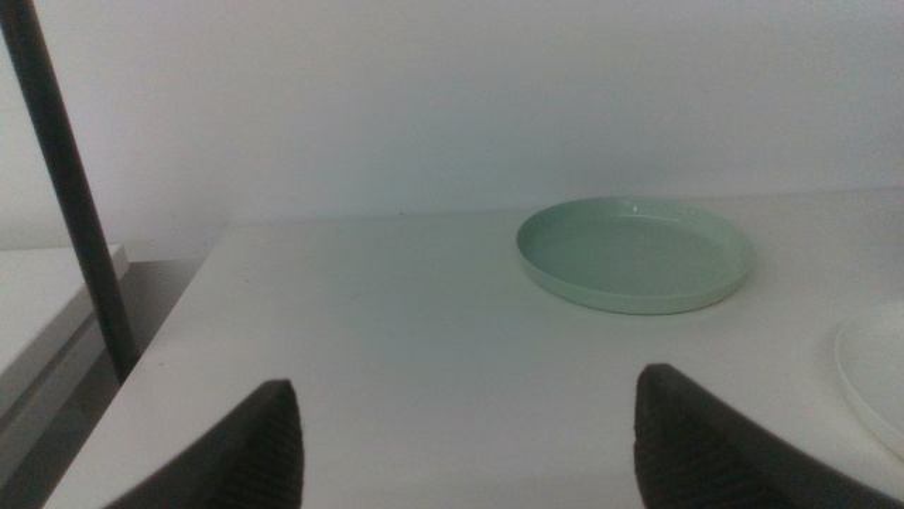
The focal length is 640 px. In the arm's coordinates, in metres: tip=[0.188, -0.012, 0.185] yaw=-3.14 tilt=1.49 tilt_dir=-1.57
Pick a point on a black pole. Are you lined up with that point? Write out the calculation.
Black pole: at (26, 47)
Where the gripper would land if lowered straight down: below the picture
Offset right in the picture ≈ -0.235 m
Offset up in the picture ≈ 0.269 m
Picture right, in the arm's axes = (cos(yaw), sin(yaw)) = (cos(-3.14), sin(-3.14)) = (-1.000, -0.002)
Picture up, in the arm's axes = (-sin(yaw), cos(yaw)) = (0.002, -1.000)
Move = offset right * picture right + offset up * picture up = -0.235 * (-1.000, -0.002) + 0.269 * (0.002, -1.000) = (0.236, -0.269) m
Target = tip + move = (0.188, -0.012) + (0.236, -0.269) = (0.424, -0.281) m
Length of the move = sqrt(0.236^2 + (-0.269)^2) = 0.358 m
Lined up (within 0.02 m)? 0.358 >= 0.02, so no
